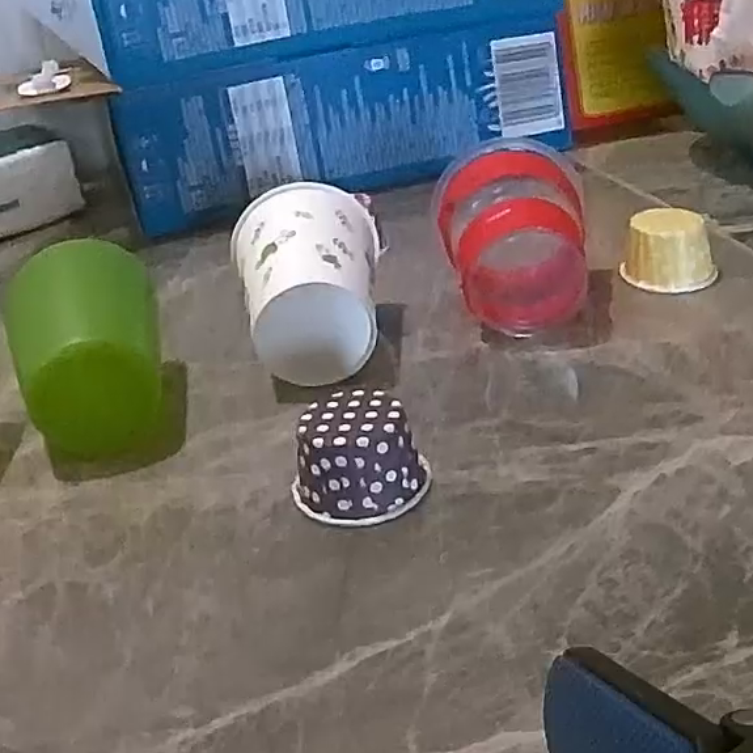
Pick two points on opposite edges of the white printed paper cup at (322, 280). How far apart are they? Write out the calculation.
True size ≈ 5.8 cm
Edges: (243, 298), (378, 269)
Size in pixels = √((378 - 243)² + (298 - 269)²) = 138 px
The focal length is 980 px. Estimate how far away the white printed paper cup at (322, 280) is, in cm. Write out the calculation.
Distance from the camera = focal length · true size / size in pixels = 980 · 5.8 / 138 = 41.2 cm
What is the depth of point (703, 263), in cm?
41.0
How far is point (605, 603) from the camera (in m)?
0.262
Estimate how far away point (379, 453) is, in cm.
31.4
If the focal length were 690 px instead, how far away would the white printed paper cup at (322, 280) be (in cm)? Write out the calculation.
Distance from the camera = focal length · true size / size in pixels = 690 · 5.8 / 138 = 29.0 cm
